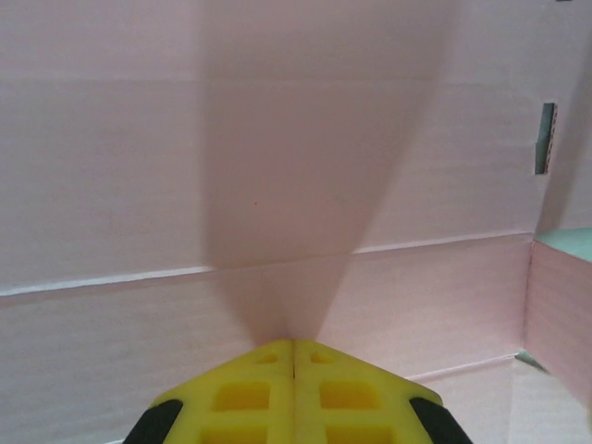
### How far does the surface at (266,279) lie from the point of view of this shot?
approximately 3.6 in

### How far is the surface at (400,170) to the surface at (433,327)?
approximately 1.9 in

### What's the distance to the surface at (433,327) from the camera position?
approximately 4.2 in

